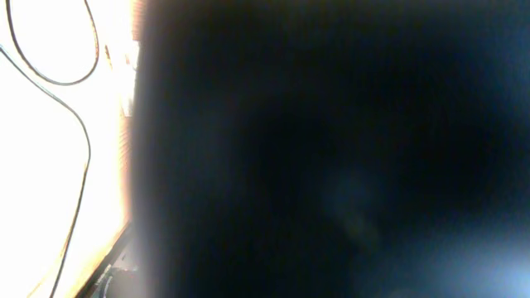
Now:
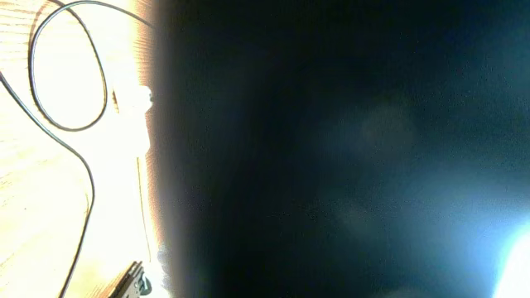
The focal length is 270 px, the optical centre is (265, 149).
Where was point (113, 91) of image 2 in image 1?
[106, 46]
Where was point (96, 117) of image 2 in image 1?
[88, 72]
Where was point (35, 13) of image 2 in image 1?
out of view
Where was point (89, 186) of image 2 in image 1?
[84, 143]
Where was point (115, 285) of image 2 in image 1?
[114, 243]
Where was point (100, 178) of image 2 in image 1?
[95, 137]
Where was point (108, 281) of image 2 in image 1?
[107, 239]
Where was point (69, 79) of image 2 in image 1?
[56, 27]
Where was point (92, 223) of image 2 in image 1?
[88, 182]
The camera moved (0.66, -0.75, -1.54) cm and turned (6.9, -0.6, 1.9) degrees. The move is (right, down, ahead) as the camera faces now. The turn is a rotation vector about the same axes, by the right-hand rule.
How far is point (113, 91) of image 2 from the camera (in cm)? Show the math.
Same point in image 1: (106, 46)
Lens distortion: small
With the camera's turn undone = (106, 46) rotated by (-6.9, 0.6, -1.9) degrees = (113, 87)
Disparity in y = 87 - 91 = -4 px, too small to triangulate
Depth ~ 52.3 cm
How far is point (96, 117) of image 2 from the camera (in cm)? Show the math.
Same point in image 1: (88, 72)
Lens distortion: small
With the camera's turn undone = (88, 72) rotated by (-6.9, 0.6, -1.9) degrees = (95, 112)
Disparity in y = 112 - 117 = -5 px, too small to triangulate
Depth ~ 47.0 cm
